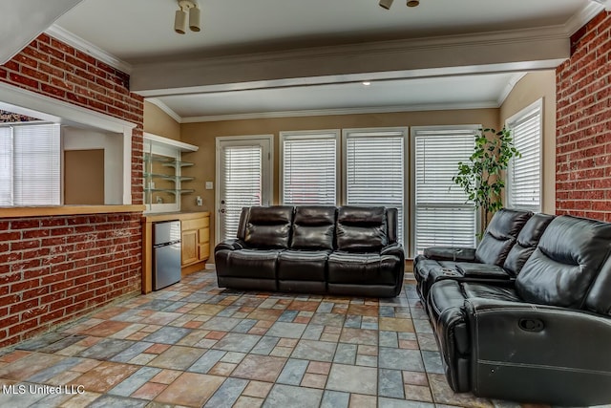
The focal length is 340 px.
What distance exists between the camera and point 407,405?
1842 mm

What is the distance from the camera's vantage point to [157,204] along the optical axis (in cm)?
498

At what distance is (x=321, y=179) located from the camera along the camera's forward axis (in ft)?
16.7

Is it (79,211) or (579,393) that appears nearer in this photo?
(579,393)

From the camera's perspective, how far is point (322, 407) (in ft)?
5.96

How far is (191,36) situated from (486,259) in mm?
3404

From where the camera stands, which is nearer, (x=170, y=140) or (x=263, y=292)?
(x=263, y=292)

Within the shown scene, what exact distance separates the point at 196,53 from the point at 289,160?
2.17m

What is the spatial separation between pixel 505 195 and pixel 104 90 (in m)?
4.77

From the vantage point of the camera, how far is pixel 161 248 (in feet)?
13.6

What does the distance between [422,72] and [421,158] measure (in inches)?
70.5

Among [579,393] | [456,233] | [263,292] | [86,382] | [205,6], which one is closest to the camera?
[579,393]

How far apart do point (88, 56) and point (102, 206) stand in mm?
1434

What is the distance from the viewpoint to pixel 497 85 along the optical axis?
4078 millimetres

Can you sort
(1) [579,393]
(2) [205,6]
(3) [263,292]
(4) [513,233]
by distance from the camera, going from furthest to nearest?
(3) [263,292] > (4) [513,233] > (2) [205,6] > (1) [579,393]

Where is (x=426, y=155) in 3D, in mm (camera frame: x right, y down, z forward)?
(1689, -681, 4758)

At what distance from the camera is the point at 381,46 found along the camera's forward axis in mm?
3127

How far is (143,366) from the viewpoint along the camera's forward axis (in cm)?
226

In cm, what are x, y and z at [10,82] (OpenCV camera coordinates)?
(-221, -91, 255)

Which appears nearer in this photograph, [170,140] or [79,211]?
[79,211]

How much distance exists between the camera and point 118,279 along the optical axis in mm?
3637

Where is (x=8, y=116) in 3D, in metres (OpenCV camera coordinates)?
(-3.86, -1.14, 4.42)

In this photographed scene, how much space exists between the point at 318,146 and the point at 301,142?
0.90ft
